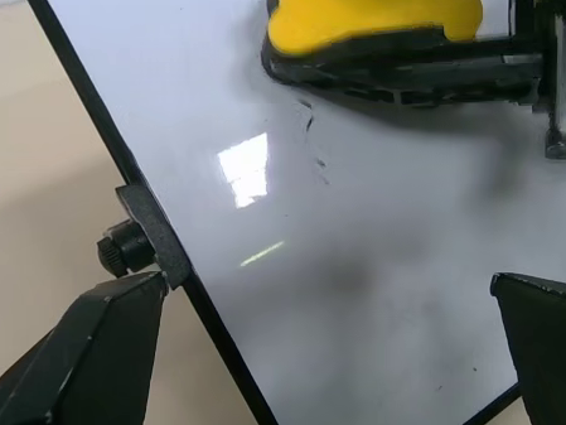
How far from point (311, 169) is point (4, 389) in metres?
0.099

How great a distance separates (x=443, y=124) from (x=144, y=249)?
0.096 meters

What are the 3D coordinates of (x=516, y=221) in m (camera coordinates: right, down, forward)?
(0.072, 0.003, 0.152)

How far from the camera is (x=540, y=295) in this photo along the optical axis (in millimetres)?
88

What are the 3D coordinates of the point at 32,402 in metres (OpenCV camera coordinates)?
(-0.031, 0.023, 0.059)

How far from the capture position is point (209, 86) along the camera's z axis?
14.1 centimetres

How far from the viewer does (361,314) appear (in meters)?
0.136

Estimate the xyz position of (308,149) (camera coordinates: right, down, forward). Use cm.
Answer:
(0.7, -1.8, 14.4)

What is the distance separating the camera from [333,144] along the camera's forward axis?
14.7 cm

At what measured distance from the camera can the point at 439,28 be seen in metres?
0.127

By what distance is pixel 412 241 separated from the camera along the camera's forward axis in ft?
0.474

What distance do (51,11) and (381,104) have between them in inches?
3.68

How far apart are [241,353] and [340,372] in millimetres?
27

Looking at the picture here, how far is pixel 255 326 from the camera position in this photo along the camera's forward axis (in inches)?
5.04

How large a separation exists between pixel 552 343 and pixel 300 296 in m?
0.065

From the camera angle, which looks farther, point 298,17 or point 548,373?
point 298,17

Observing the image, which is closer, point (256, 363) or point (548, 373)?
point (548, 373)

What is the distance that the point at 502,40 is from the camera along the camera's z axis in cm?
13.1

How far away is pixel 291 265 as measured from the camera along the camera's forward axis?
0.135 m

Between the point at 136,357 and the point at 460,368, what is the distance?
0.095 meters

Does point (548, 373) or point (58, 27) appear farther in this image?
point (58, 27)
